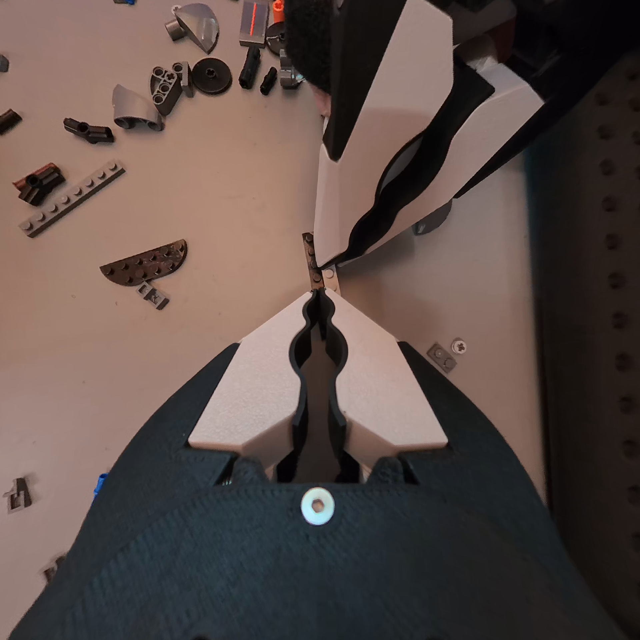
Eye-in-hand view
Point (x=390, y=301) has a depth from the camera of 16.0 centimetres.
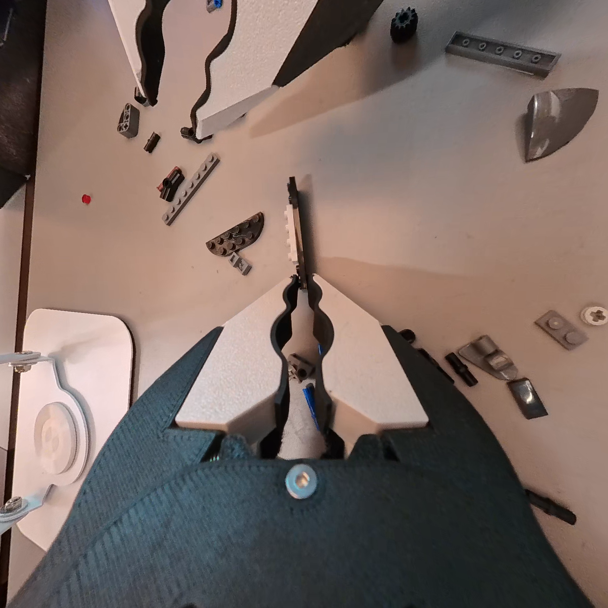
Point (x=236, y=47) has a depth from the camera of 9.1 centimetres.
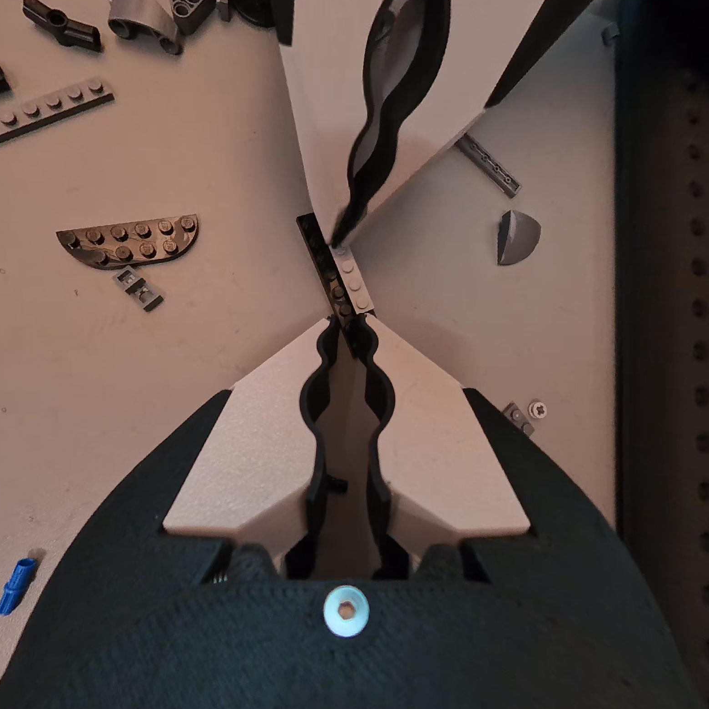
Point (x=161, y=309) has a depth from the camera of 13.9 centimetres.
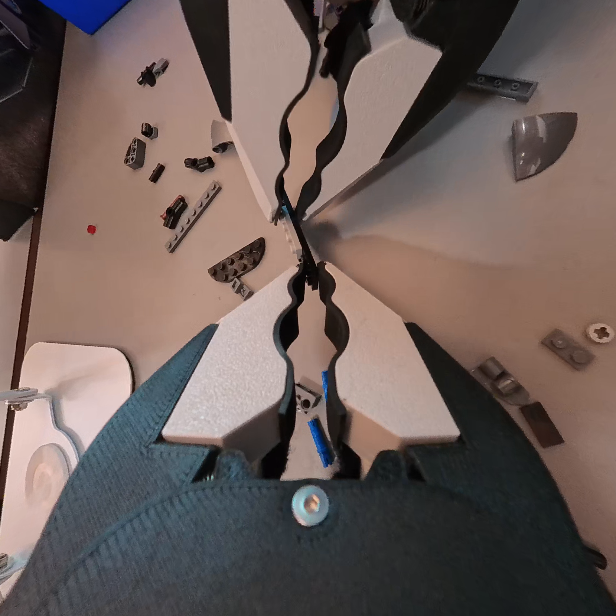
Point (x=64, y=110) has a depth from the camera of 32.7 centimetres.
